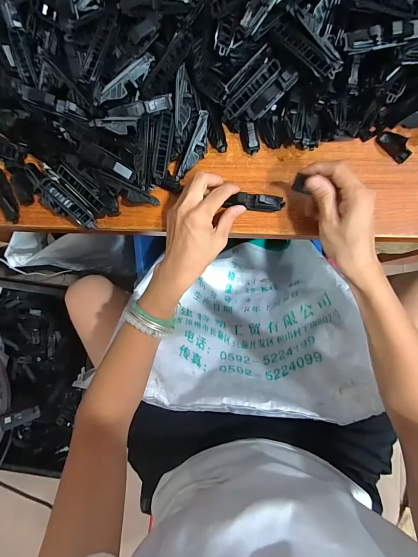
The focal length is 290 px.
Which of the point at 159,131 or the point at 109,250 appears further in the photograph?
the point at 109,250

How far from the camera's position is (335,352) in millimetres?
465

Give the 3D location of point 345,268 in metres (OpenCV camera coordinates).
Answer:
(0.141, -0.011, 0.299)

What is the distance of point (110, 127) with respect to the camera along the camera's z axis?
32.0cm

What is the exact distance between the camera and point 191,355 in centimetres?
49.5

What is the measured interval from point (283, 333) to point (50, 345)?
1.791ft

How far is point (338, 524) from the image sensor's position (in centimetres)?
22.8

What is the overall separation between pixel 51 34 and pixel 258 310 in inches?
22.12

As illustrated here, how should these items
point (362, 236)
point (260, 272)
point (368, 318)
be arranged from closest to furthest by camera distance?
1. point (362, 236)
2. point (368, 318)
3. point (260, 272)

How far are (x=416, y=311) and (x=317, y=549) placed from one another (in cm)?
39.9

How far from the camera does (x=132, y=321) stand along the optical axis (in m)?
0.330

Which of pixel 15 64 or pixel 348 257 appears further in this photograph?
pixel 15 64

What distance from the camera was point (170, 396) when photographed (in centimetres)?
41.6

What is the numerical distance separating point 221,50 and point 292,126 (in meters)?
0.107

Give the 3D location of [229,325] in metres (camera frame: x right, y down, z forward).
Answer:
(0.044, 0.101, 0.628)

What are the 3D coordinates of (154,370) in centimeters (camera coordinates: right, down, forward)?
(-8.1, 13.7, 43.6)

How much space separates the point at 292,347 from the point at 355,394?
14.0cm

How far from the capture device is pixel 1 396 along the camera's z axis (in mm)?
615

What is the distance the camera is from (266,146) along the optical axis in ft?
1.173

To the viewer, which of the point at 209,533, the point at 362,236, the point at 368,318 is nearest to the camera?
the point at 209,533

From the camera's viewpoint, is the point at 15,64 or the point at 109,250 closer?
the point at 15,64

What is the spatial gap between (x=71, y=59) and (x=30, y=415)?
2.086 feet

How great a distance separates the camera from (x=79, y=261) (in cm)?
79.7
